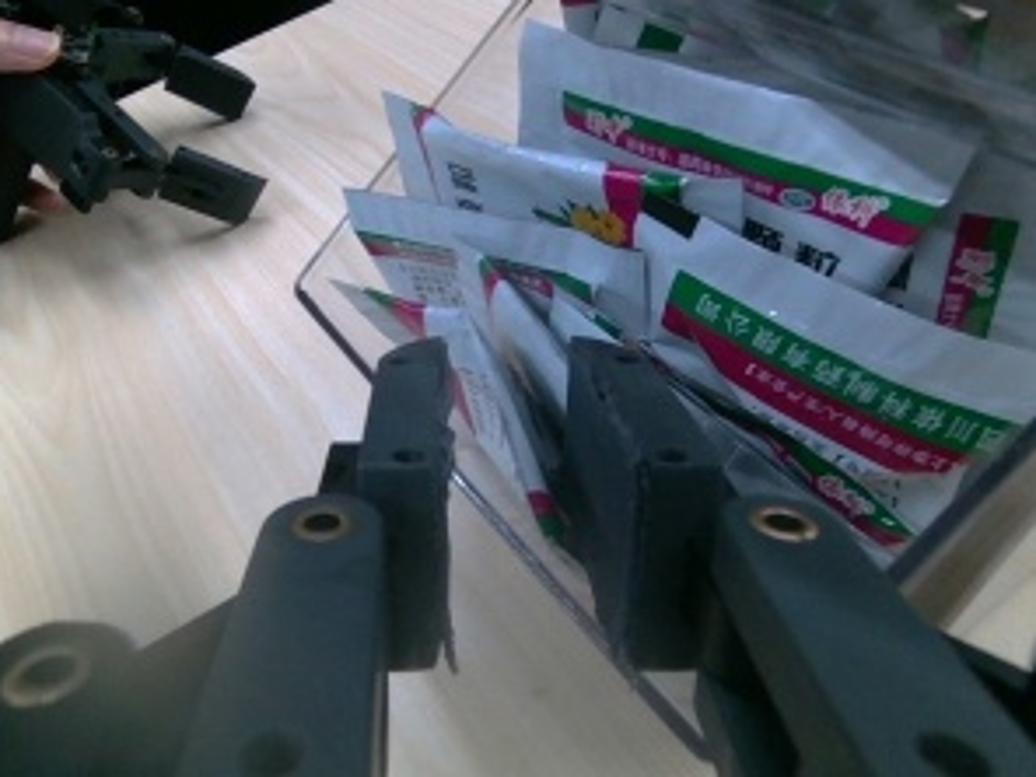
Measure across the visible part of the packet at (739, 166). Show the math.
Physical size: about 6.7 cm
Edge pixels: (522, 110), (932, 217)
Size in the image = sqrt((932 - 522)^2 + (217 - 110)^2) = 424 px
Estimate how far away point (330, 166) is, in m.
0.353
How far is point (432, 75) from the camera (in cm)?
38.9
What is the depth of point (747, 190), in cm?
11.6
